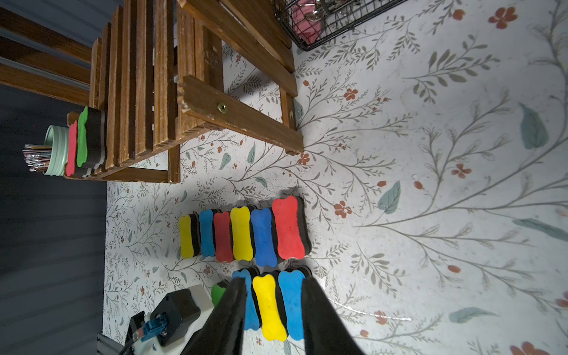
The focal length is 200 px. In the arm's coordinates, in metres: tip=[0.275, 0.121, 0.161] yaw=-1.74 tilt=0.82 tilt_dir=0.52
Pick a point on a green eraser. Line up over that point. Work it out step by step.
Green eraser: at (82, 135)
Spot straight below the gripper: (354, 240)
Error right in the image ≈ -0.284 m
Error up in the image ≈ 0.114 m
Image right, in the arm's axes = (cos(yaw), sin(yaw)) = (cos(-1.74), sin(-1.74)) = (-0.168, -0.986)
Image up, in the arm's axes = (-sin(yaw), cos(yaw)) = (0.986, -0.168)
Move = error right × image right + error up × image up = -0.284 × (-0.168, -0.986) + 0.114 × (0.986, -0.168) = (0.160, 0.261) m
Goal = tip + move = (0.275, 0.121) + (0.160, 0.261) = (0.435, 0.382) m
Length of the move = √(0.160² + 0.261²) = 0.306 m
Lined up already (within 0.02 m)? 0.306 ≥ 0.02, so no
